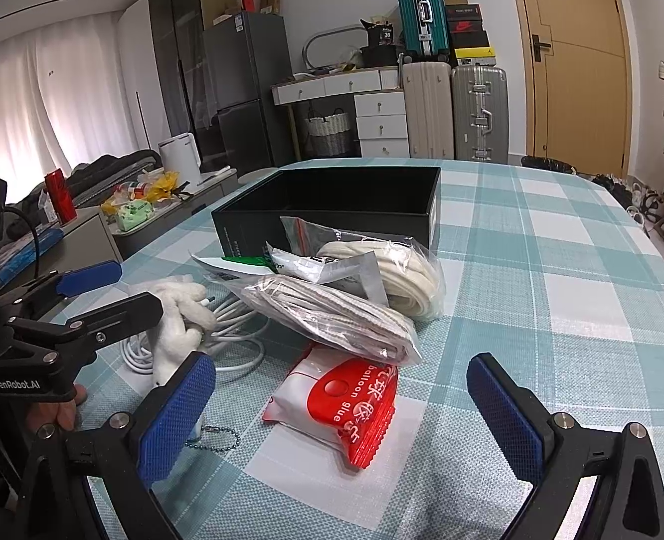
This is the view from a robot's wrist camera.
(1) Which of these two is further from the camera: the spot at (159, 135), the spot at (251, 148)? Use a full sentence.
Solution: Out of the spot at (159, 135) and the spot at (251, 148), the one further from the camera is the spot at (159, 135).
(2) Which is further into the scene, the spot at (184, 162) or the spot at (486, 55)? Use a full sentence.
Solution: Between the spot at (184, 162) and the spot at (486, 55), the one lying at greater depth is the spot at (486, 55).
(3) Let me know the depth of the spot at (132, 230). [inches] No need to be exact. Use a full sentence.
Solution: In camera coordinates, the spot at (132, 230) has a depth of 31 inches.
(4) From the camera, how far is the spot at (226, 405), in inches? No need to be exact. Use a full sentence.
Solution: The range from the camera to the spot at (226, 405) is 6 inches.
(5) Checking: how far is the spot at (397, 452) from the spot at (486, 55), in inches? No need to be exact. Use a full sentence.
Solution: The direct distance between the spot at (397, 452) and the spot at (486, 55) works out to 81 inches.
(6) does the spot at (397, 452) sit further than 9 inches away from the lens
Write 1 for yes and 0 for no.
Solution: 0
